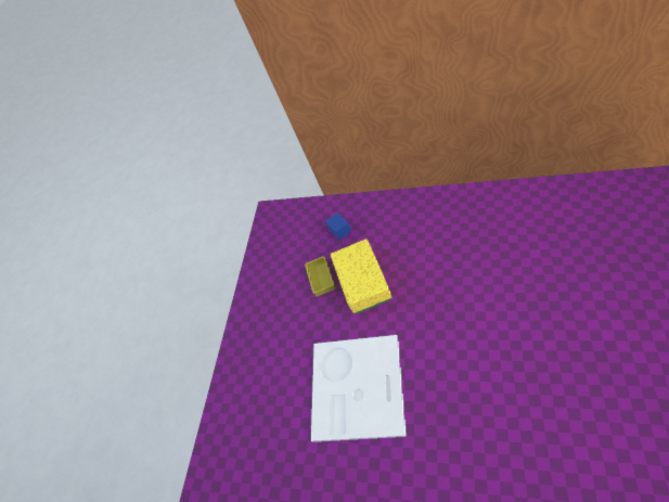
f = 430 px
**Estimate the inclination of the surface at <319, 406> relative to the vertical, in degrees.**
90

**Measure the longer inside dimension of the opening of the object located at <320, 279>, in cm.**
6

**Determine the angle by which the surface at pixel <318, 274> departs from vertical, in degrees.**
90

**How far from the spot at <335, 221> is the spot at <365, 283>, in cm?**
15

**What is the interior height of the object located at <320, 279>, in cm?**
1

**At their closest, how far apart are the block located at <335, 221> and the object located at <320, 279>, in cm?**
5

